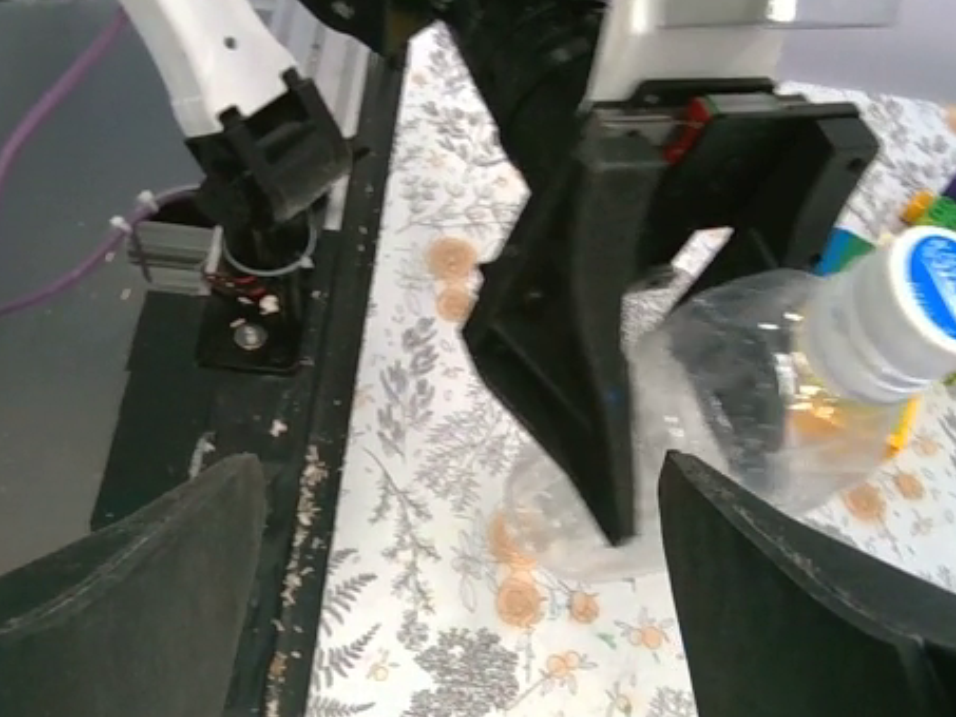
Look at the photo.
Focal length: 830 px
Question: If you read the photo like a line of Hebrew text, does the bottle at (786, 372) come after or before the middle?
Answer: Before.

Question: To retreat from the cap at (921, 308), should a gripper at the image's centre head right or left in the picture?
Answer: Left.

